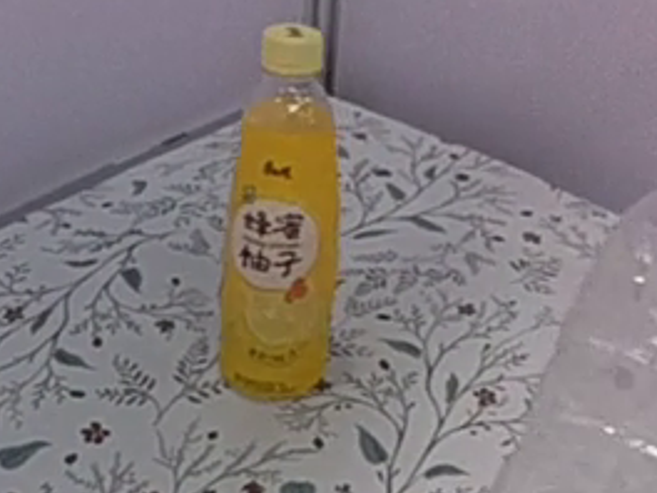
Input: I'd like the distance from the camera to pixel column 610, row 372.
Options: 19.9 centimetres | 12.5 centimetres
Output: 19.9 centimetres
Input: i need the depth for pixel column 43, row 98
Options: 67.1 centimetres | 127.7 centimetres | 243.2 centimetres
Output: 67.1 centimetres
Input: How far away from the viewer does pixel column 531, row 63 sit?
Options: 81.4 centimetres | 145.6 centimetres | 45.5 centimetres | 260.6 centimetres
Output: 81.4 centimetres
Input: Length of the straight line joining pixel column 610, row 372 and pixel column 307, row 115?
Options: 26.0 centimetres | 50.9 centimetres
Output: 26.0 centimetres
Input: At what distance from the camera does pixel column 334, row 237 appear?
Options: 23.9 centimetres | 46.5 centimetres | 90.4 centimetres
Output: 46.5 centimetres
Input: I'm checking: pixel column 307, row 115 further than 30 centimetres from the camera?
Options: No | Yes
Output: Yes
